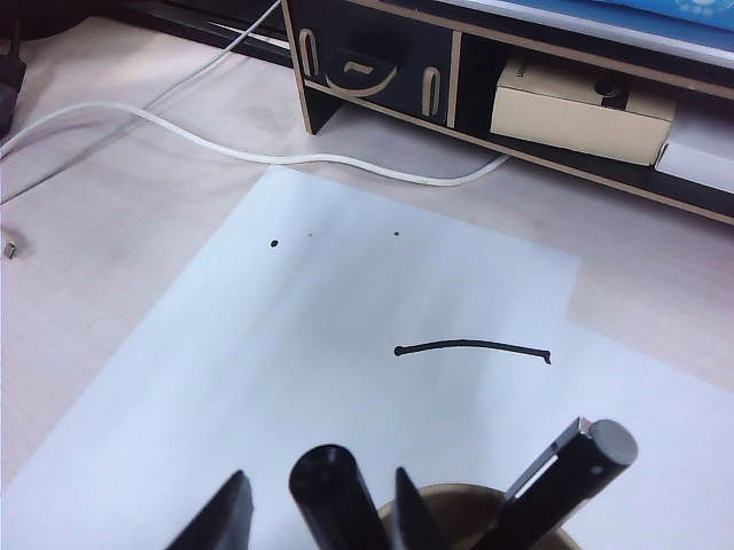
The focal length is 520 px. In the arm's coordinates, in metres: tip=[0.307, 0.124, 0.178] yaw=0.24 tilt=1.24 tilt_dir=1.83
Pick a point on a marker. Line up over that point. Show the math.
Marker: at (334, 499)
Spot straight below the gripper: (334, 502)
Gap right in the image ≈ 0.000 m
Gap up in the image ≈ 0.001 m
Image right, in the arm's axes = (cos(yaw), sin(yaw)) = (cos(0.24), sin(0.24)) = (0.971, 0.238)
Image up, in the arm's axes = (-sin(yaw), cos(yaw)) = (-0.238, 0.971)
Move = gap right · image right + gap up · image up = 0.000 · (0.971, 0.238) + 0.001 · (-0.238, 0.971) = (0.000, 0.001) m
Target = tip + move = (0.307, 0.124) + (0.000, 0.001) = (0.307, 0.125) m
Distance to move = √(0.000² + 0.001²) = 0.001 m
Lined up already (within 0.02 m)? 0.001 < 0.02, so yes
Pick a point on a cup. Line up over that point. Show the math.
Cup: at (459, 504)
Spot straight below the gripper: (334, 502)
Gap right in the image ≈ 0.030 m
Gap up in the image ≈ 0.012 m
Image right, in the arm's axes = (cos(yaw), sin(yaw)) = (cos(0.24), sin(0.24)) = (0.971, 0.238)
Image up, in the arm's axes = (-sin(yaw), cos(yaw)) = (-0.238, 0.971)
Move = gap right · image right + gap up · image up = 0.030 · (0.971, 0.238) + 0.012 · (-0.238, 0.971) = (0.026, 0.019) m
Target = tip + move = (0.307, 0.124) + (0.026, 0.019) = (0.333, 0.143) m
Distance to move = √(0.026² + 0.019²) = 0.032 m
Lined up already (within 0.02 m)? 0.032 ≥ 0.02, so no
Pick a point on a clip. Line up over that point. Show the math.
Clip: at (562, 444)
Spot straight below the gripper: (334, 502)
Gap right in the image ≈ 0.051 m
Gap up in the image ≈ 0.014 m
Image right, in the arm's axes = (cos(yaw), sin(yaw)) = (cos(0.24), sin(0.24)) = (0.971, 0.238)
Image up, in the arm's axes = (-sin(yaw), cos(yaw)) = (-0.238, 0.971)
Move = gap right · image right + gap up · image up = 0.051 · (0.971, 0.238) + 0.014 · (-0.238, 0.971) = (0.046, 0.026) m
Target = tip + move = (0.307, 0.124) + (0.046, 0.026) = (0.353, 0.150) m
Distance to move = √(0.046² + 0.026²) = 0.053 m
Lined up already (within 0.02 m)? 0.053 ≥ 0.02, so no
